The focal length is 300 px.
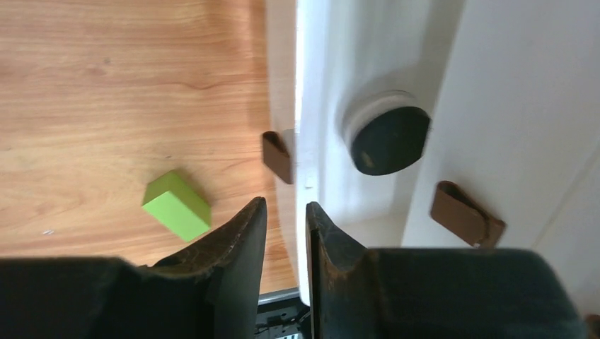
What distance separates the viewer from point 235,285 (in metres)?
0.07

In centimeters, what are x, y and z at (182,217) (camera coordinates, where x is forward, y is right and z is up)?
(22.8, -8.6, -3.7)

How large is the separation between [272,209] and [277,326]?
0.20 meters

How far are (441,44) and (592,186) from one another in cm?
15.5

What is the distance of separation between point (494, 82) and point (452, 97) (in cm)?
2.5

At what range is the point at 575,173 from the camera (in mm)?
105

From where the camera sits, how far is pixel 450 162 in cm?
16.4

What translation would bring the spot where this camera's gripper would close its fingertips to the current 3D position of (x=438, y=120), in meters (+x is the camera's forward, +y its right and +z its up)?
(0.018, 0.084, 0.044)

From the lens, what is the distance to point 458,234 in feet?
0.51

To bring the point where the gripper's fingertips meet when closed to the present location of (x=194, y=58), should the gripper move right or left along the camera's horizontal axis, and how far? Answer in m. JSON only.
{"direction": "left", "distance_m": 0.059}

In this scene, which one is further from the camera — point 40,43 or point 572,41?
point 40,43

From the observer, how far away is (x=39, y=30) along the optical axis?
0.534ft

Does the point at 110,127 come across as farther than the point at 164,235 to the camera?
No

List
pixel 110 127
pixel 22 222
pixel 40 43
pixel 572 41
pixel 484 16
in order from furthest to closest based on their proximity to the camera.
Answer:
pixel 22 222, pixel 110 127, pixel 40 43, pixel 484 16, pixel 572 41

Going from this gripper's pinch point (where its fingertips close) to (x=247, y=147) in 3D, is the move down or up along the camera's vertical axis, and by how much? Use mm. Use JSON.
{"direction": "up", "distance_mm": 33}

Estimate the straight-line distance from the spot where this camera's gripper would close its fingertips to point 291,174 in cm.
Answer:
3.1

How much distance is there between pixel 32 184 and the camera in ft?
0.68

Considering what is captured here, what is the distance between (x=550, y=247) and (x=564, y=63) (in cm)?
6.9

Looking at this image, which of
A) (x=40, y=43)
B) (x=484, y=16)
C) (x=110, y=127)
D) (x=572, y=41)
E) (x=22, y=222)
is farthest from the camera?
(x=22, y=222)

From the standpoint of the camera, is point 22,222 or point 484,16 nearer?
point 484,16

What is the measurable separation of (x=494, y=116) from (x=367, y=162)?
10.2 centimetres

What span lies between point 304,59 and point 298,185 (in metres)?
0.07

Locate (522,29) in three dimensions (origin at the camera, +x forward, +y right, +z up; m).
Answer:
(0.113, 0.085, 0.052)

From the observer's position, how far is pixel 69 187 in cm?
21.7

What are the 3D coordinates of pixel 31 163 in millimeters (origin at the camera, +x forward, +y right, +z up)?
(201, -177, 3)

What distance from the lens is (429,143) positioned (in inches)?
7.02

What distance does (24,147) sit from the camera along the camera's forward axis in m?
0.19
